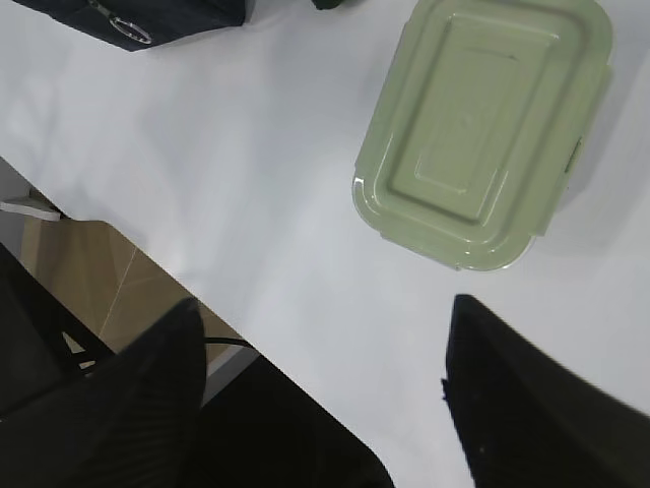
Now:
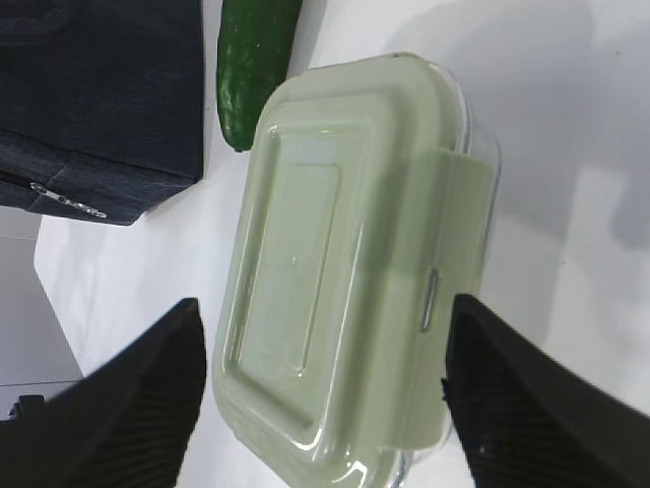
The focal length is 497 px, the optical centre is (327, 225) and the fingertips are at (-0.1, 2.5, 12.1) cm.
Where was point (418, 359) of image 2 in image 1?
[559, 187]
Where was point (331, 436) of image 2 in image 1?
[496, 227]
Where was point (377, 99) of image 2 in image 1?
[566, 21]
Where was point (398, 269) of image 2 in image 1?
[560, 135]
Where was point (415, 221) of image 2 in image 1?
[579, 107]
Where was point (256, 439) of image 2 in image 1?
[408, 236]
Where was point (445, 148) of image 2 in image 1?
[606, 64]
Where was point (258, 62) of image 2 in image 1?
out of view
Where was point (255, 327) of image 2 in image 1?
[414, 161]
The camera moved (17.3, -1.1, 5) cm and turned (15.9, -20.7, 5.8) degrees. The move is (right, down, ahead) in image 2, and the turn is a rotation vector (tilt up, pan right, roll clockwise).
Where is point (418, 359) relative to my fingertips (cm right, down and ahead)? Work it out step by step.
Match in image 1: (559, 187)
Lens distortion: small
With the camera's turn undone = (559, 187) rotated by (-15.9, 20.7, -5.8) degrees = (843, 295)
Parallax in x = 843 - 418 = 425 px
Pixels from centre = 843 - 327 = 516 px
Depth = (focal length * move right - pixels from centre * move ahead) / parallax = (497 * 17.3 - 516 * 5) / 425 = (8598.1 - 2580) / 425 = 6018.1 / 425 = 14.2 cm
Right of the camera = (x - centre x) * depth / focal length = (418 - 327) * 14.2 / 497 = 2.6 cm
Down from the camera = (y - centre y) * depth / focal length = (359 - 225) * 14.2 / 497 = 3.8 cm
Offset = (right, down, depth) - fingertips = (2.6, 3.8, 14.2) - (-0.1, 2.5, 12.1) = (2.7, 1.3, 2.1) cm
Between the fingers? no
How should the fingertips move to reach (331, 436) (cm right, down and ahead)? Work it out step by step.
Match in image 1: (496, 227)
Lens distortion: small
With the camera's turn undone = (496, 227) rotated by (-15.9, 20.7, -5.8) degrees = (758, 354)
Parallax in x = 758 - 331 = 427 px
Pixels from centre = 758 - 327 = 431 px
Depth = (focal length * move right - pixels from centre * move ahead) / parallax = (497 * 17.3 - 431 * 5) / 427 = (8598.1 - 2155) / 427 = 6443.1 / 427 = 15.1 cm
Right of the camera = (x - centre x) * depth / focal length = (331 - 327) * 15.1 / 497 = 0.1 cm
Down from the camera = (y - centre y) * depth / focal length = (436 - 225) * 15.1 / 497 = 6.4 cm
Offset = (right, down, depth) - fingertips = (0.1, 6.4, 15.1) - (-0.1, 2.5, 12.1) = (0.2, 3.9, 3.0) cm
Between the fingers? no
